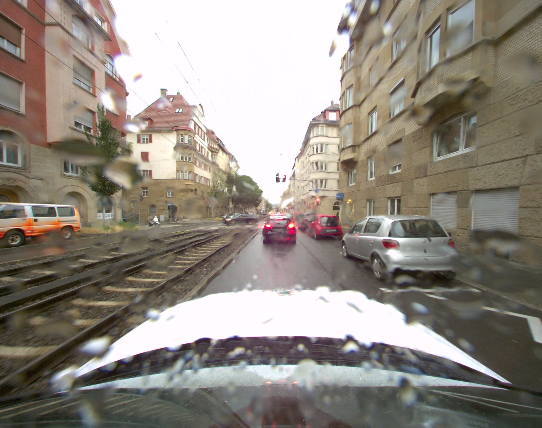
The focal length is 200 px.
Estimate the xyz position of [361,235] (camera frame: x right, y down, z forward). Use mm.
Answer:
(2392, 600, 5580)

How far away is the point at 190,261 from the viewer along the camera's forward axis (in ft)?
23.2

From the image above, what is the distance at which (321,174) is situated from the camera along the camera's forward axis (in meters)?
36.4

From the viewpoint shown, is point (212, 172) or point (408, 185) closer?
point (408, 185)

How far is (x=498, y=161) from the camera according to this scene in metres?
6.21

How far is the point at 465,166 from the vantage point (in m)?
7.24

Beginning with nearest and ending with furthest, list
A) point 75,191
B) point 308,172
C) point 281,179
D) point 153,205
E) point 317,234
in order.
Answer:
point 317,234 < point 75,191 < point 281,179 < point 153,205 < point 308,172

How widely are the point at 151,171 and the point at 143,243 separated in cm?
3257

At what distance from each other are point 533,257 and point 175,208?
41.3 meters

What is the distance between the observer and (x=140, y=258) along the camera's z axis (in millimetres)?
6708

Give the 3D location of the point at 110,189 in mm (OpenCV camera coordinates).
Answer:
(-12035, -1715, 14901)

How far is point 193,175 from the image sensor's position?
38580mm

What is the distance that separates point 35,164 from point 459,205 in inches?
939

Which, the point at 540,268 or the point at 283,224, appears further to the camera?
the point at 283,224

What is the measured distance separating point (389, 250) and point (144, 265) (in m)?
6.55

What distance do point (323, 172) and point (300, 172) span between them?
23.4 metres

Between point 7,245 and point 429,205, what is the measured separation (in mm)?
18513

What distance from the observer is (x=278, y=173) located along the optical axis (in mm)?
24595

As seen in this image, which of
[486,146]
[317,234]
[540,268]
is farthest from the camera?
[317,234]

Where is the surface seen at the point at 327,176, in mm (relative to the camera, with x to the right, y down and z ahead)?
(9690, -6588, 36908)

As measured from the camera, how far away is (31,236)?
958cm

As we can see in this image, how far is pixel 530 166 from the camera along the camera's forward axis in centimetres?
542

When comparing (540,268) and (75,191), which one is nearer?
(540,268)
